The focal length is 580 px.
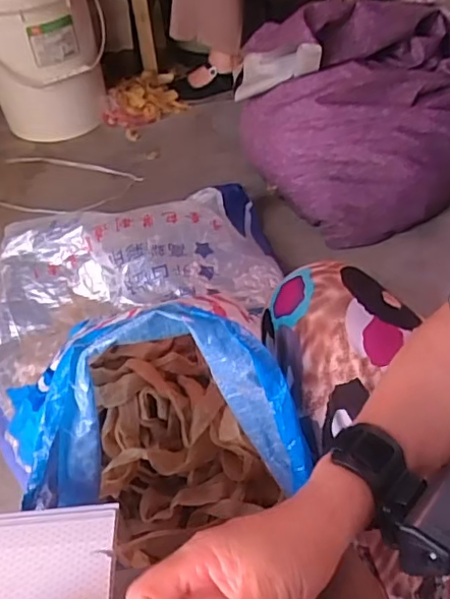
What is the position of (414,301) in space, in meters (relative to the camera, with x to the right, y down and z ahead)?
(0.334, 0.004, 1.009)

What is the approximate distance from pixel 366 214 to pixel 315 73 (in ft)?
0.906

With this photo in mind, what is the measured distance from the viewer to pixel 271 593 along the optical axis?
0.265m

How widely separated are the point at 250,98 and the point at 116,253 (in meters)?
0.466

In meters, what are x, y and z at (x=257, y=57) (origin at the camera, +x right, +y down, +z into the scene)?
(0.064, -0.464, 1.174)

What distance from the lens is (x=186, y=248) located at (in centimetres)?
94.9

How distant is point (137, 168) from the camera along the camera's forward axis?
53.24 inches

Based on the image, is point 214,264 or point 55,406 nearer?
point 55,406

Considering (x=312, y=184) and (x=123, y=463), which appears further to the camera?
(x=312, y=184)

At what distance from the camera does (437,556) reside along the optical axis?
28.9cm

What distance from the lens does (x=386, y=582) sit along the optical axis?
16.81 inches

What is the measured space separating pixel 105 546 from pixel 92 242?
2.174 feet

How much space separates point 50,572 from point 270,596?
17.1 cm

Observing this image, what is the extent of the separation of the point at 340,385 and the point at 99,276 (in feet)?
2.041

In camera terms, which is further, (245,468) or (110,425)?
(110,425)

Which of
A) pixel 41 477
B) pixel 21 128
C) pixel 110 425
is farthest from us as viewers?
pixel 21 128

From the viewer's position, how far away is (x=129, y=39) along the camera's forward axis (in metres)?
1.605

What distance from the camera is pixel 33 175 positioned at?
1.374 m

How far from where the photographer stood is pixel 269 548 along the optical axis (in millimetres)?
277

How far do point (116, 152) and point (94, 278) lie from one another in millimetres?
510

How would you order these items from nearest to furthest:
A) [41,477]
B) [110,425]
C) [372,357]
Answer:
[372,357]
[41,477]
[110,425]

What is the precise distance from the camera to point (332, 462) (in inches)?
12.68

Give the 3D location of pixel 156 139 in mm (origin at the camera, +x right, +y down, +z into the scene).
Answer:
(-160, -373, 1431)
